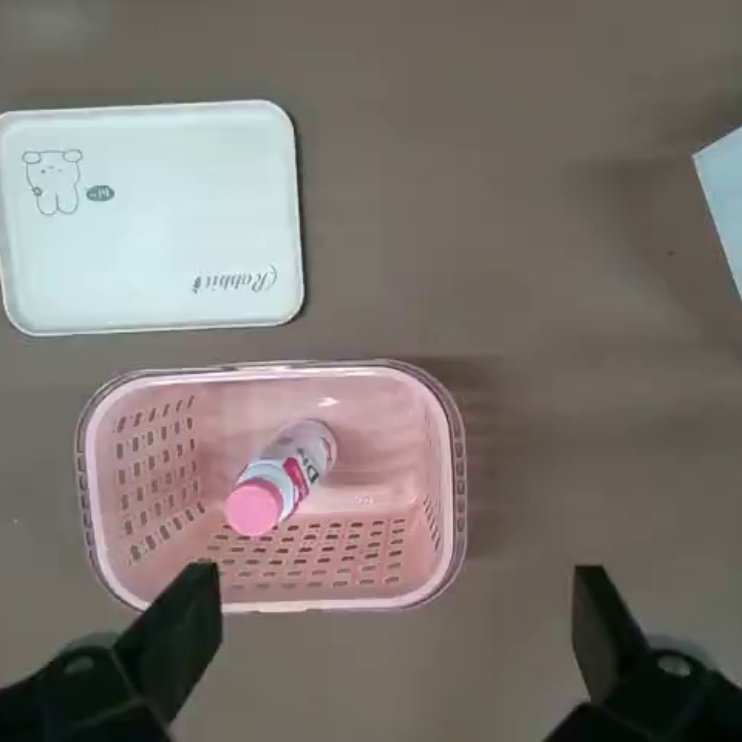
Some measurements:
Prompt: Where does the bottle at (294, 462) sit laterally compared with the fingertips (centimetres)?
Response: 10.9cm to the left

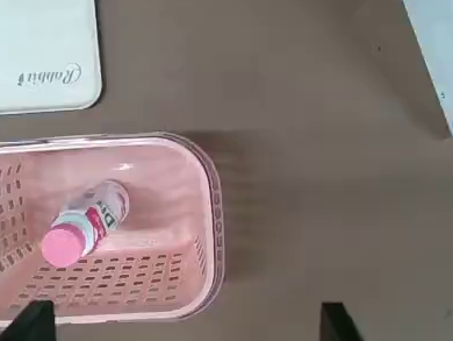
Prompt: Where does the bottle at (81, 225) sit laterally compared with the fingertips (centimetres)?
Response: 13.1cm to the left

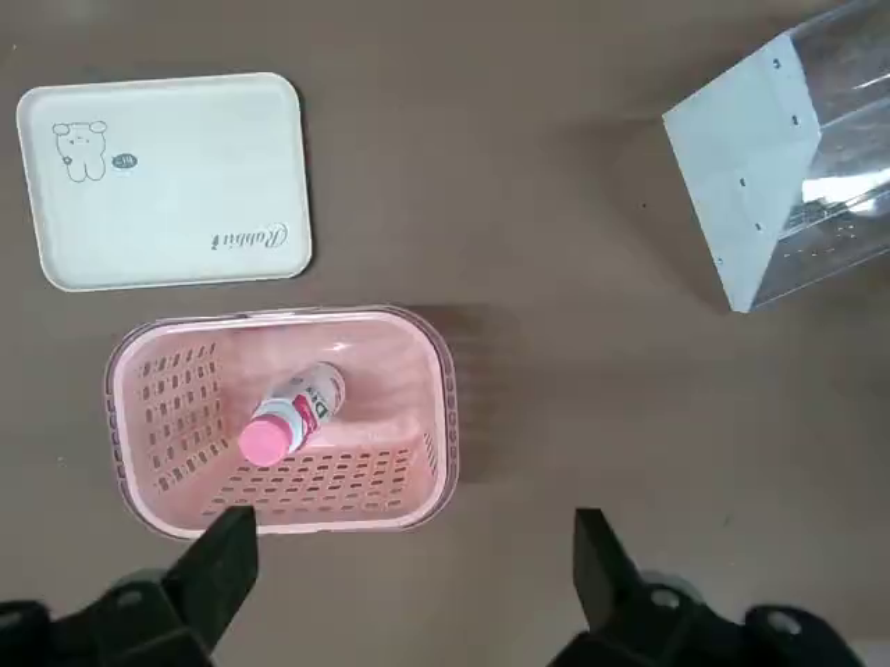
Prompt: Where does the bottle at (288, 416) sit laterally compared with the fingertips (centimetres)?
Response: 13.1cm to the left

